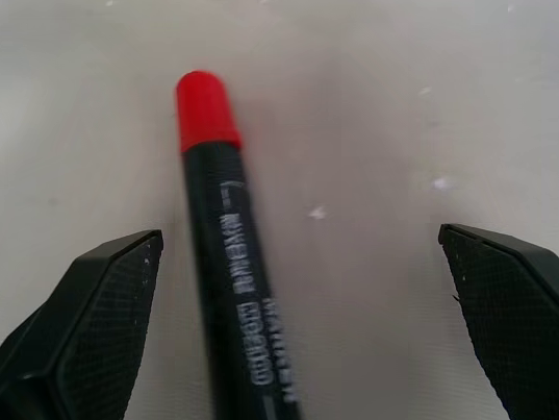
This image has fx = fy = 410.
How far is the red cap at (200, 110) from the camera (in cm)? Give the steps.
Physical size ≈ 1.7 cm
Edges: (178, 113), (229, 108)
Size in pixels = √((229 − 178)² + (113 − 108)²) = 51 px
Depth = focal length × physical size / size in pixels = 410 × 1.7 / 51 = 13.7 cm
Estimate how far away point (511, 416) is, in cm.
7.2
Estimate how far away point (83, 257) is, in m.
0.075
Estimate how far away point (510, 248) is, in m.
0.075
